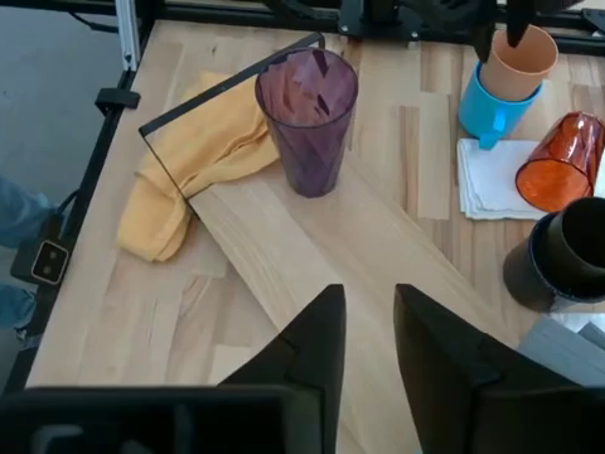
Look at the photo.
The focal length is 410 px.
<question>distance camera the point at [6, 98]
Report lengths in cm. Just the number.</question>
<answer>167.8</answer>
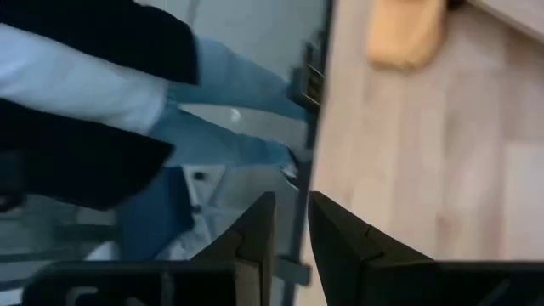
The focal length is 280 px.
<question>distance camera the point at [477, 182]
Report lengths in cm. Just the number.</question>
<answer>26.5</answer>
